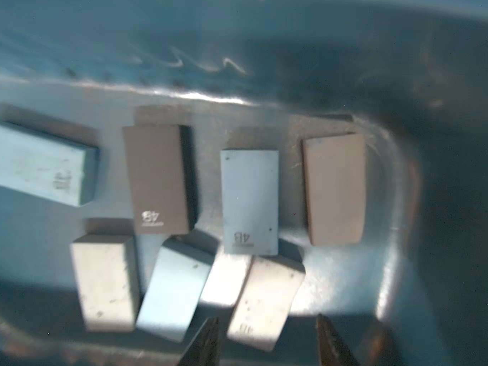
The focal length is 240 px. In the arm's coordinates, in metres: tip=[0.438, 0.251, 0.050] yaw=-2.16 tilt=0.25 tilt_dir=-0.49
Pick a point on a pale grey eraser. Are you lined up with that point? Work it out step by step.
Pale grey eraser: pixel (264, 303)
Spot straight below the gripper: (271, 299)
Error right in the image ≈ -0.003 m
Error up in the image ≈ -0.002 m
Image right, in the arm's axes = (cos(yaw), sin(yaw)) = (cos(-2.16), sin(-2.16)) = (-0.556, -0.831)
Image up, in the arm's axes = (-sin(yaw), cos(yaw)) = (0.831, -0.556)
Move = error right × image right + error up × image up = -0.003 × (-0.556, -0.831) + (-0.002) × (0.831, -0.556) = (0.000, 0.004) m
Goal = tip + move = (0.438, 0.251) + (0.000, 0.004) = (0.438, 0.255) m
Distance to move = √(0.000² + 0.004²) = 0.004 m
Lined up (within 0.02 m)? 0.004 < 0.02, so yes
